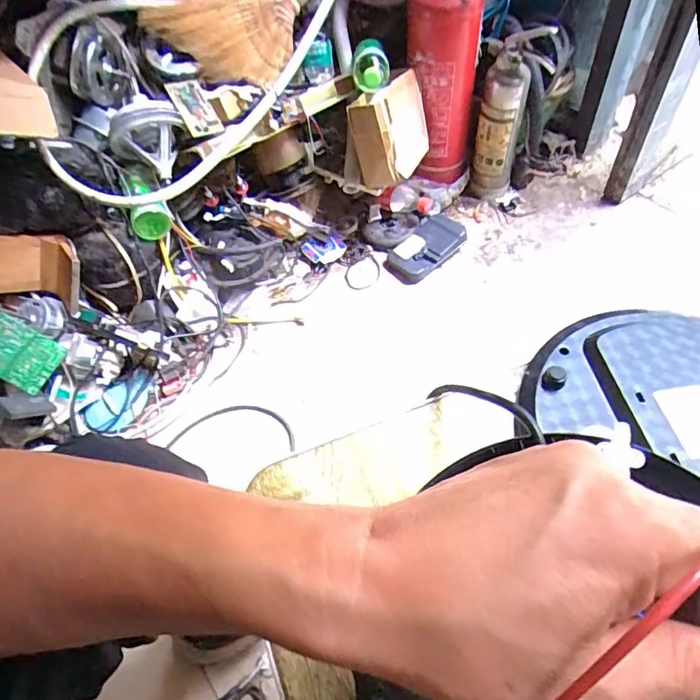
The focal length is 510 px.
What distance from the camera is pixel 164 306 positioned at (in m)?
1.00

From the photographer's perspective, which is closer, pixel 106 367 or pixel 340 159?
pixel 106 367

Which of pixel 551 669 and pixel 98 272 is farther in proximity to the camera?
pixel 98 272

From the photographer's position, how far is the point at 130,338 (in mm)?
910

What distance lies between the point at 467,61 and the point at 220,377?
0.80 meters

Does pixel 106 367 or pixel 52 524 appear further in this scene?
pixel 106 367

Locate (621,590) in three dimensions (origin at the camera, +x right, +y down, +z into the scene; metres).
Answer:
(0.075, 0.067, 0.141)

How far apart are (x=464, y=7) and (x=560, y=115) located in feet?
1.40

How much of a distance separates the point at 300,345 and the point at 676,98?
35.71 inches

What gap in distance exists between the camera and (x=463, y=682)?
5.67 inches

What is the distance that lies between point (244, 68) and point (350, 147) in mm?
266

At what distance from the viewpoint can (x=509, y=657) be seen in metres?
0.14

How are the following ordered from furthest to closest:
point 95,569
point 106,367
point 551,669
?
1. point 106,367
2. point 95,569
3. point 551,669

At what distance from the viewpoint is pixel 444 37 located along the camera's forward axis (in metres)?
1.00

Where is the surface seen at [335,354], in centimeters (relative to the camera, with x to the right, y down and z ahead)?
(-3.1, 0.9, 107.1)

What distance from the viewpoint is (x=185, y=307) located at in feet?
3.41

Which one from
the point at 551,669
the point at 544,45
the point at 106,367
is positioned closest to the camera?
the point at 551,669

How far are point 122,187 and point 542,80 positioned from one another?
0.86m

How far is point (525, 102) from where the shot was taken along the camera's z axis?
108.3 centimetres

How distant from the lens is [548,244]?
3.712ft

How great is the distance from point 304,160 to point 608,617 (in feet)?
3.57

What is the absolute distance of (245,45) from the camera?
0.93m

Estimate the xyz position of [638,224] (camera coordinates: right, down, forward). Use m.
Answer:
(0.646, -0.280, 1.143)
